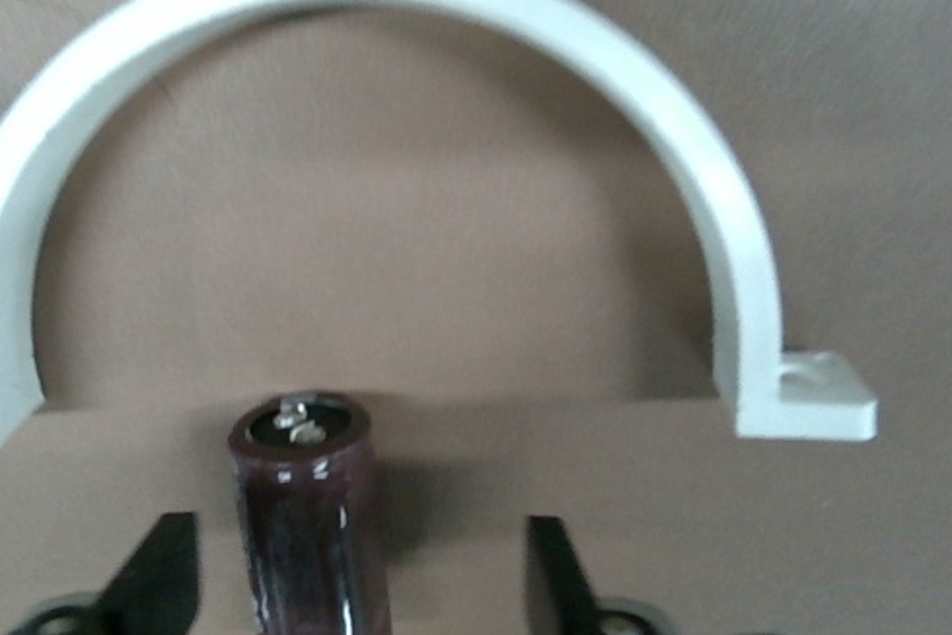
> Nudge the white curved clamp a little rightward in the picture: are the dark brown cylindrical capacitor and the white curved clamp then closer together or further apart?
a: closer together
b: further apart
b
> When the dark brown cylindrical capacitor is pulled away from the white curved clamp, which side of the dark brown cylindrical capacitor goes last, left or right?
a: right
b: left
a
